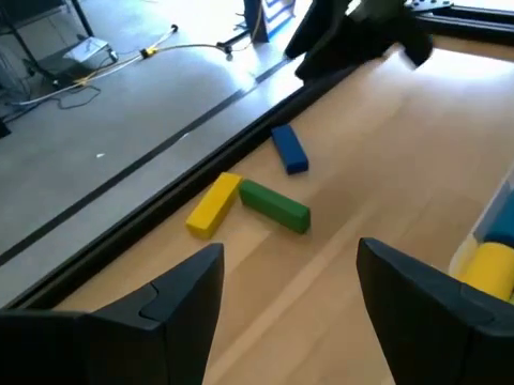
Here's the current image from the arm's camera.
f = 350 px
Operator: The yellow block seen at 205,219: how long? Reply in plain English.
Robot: About 79 mm.
